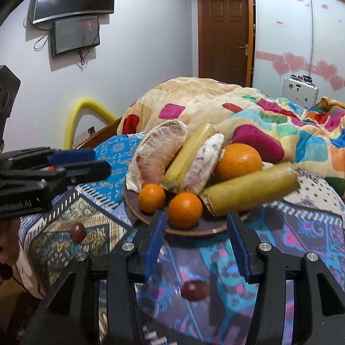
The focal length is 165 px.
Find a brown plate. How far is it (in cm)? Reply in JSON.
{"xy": [200, 230], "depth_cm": 15.8}
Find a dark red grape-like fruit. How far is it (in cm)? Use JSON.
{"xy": [77, 231], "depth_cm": 15.6}
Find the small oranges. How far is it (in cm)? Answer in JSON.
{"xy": [151, 198], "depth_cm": 17.4}
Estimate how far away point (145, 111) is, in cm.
64.6
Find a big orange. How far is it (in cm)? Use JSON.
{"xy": [238, 162], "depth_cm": 19.1}
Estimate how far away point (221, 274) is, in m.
0.139
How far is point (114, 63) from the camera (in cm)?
107.6
